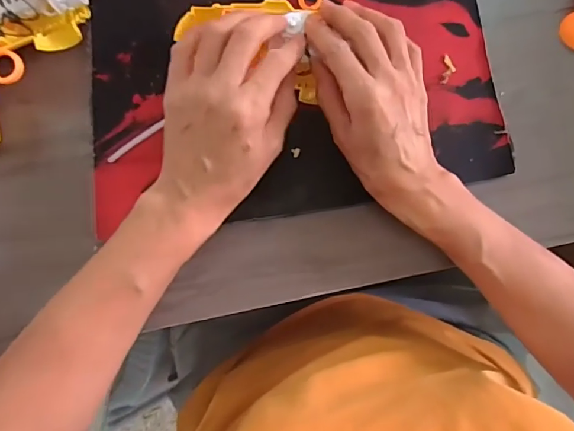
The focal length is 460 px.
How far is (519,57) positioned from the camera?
1.148 ft

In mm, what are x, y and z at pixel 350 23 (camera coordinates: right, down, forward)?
(44, -130, 297)

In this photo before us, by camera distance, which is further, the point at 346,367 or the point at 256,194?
the point at 256,194

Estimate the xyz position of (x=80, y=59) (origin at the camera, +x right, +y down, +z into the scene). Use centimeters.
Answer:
(-15.7, -12.2, 37.1)

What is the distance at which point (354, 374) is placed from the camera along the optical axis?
0.30 metres

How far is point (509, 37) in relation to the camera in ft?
1.15

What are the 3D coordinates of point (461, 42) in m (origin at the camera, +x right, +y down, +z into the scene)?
(0.144, -0.142, 0.351)

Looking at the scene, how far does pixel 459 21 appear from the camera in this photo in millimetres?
351

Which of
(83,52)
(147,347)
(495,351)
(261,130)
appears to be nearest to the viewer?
(261,130)

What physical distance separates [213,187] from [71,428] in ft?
0.51

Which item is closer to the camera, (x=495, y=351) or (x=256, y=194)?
(x=256, y=194)

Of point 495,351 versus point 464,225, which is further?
point 495,351

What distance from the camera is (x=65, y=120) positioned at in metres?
0.38

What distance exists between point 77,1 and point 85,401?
0.27 m

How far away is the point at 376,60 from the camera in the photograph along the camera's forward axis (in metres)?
0.29

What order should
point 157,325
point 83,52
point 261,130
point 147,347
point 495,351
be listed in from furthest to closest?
point 147,347 → point 495,351 → point 83,52 → point 157,325 → point 261,130

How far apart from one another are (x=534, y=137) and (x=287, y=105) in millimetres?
197

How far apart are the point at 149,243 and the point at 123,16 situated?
0.19m

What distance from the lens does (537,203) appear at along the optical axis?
0.34 meters

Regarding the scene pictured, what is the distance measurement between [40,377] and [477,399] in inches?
9.47

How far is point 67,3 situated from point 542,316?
0.40 m

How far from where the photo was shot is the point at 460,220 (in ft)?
0.98

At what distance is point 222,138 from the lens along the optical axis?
28.7 centimetres
